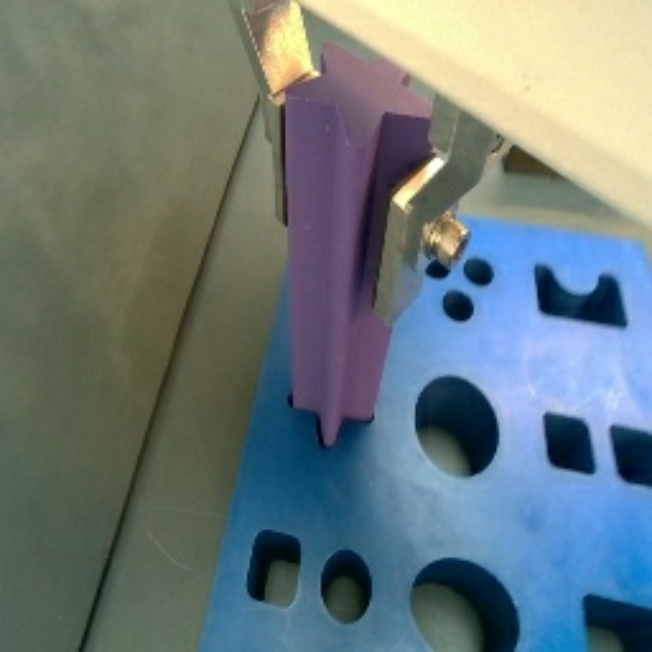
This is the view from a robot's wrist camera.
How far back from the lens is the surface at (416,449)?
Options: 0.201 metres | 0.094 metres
0.201 metres
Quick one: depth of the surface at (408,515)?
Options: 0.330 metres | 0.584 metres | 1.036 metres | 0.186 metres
0.186 metres
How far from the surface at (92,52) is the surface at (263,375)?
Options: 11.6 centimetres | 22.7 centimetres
22.7 centimetres
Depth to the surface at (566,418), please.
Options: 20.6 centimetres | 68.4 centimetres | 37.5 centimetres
20.6 centimetres
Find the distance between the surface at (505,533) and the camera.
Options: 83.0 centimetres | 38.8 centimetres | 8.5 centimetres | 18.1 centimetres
18.1 centimetres
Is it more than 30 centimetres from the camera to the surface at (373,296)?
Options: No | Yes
No
